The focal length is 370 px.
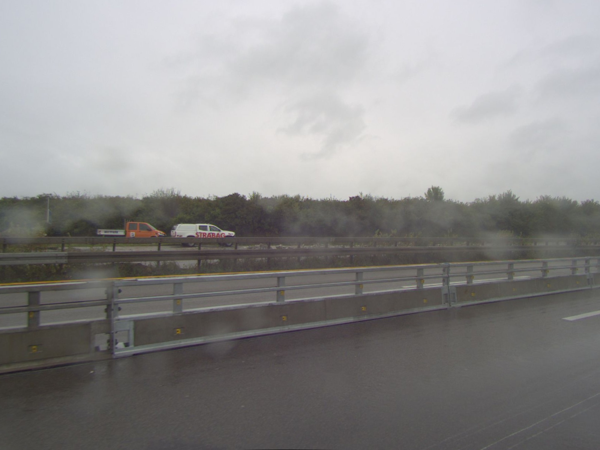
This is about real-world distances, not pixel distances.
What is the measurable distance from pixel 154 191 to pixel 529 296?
44.9 metres

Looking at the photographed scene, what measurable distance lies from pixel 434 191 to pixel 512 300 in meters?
53.5

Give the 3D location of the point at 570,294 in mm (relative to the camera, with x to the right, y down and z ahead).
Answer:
(7193, 1785, 9999)

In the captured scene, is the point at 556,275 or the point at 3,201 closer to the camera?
the point at 556,275

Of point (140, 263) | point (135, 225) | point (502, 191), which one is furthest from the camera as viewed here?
point (502, 191)

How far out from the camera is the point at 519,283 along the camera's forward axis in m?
8.72

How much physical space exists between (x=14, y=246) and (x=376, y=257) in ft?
43.6

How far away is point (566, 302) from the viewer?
1010cm

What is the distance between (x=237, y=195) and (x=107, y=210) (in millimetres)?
15062

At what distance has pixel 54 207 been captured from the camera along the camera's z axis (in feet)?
141

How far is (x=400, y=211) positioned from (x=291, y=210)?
55.5ft

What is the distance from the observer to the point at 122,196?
140 feet

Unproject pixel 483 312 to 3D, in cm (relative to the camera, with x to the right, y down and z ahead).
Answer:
(391, 179, 799)

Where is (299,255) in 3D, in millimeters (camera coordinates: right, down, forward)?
(-28, 1176, 14595)

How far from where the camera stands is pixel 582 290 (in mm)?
10016

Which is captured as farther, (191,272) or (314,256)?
(314,256)

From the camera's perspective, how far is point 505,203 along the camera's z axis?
2584 inches

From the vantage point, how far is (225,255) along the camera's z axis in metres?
12.6

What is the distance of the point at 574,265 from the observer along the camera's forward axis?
32.8 ft

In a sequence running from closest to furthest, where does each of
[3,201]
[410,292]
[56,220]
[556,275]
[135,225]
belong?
[410,292], [556,275], [135,225], [56,220], [3,201]

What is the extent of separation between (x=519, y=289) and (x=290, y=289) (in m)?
6.03

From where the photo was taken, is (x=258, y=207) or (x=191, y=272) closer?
(x=191, y=272)

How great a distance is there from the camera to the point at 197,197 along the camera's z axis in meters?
46.3
